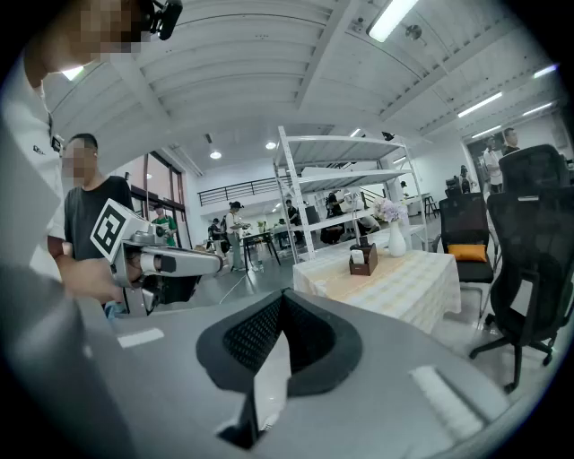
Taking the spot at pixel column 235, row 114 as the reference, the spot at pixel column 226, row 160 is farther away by 4.16 m.
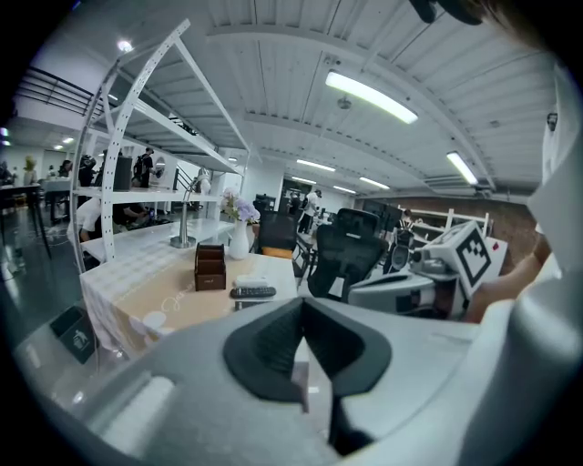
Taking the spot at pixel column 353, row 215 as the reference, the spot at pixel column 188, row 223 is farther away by 0.67 m.
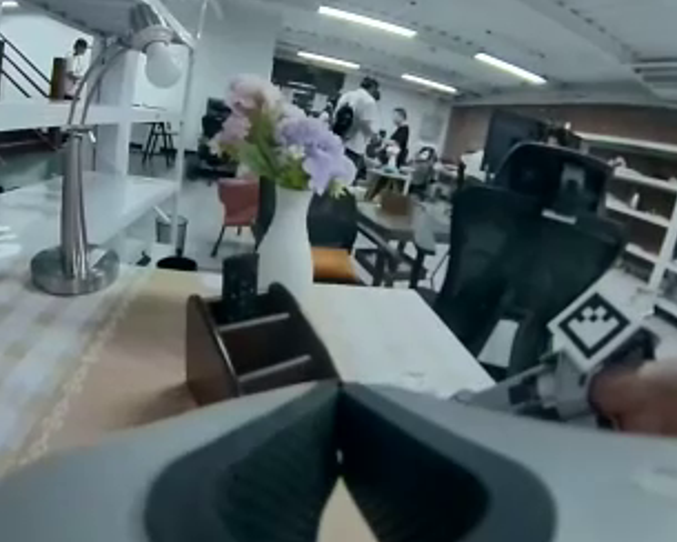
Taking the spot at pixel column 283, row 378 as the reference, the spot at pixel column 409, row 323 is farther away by 0.30 m.
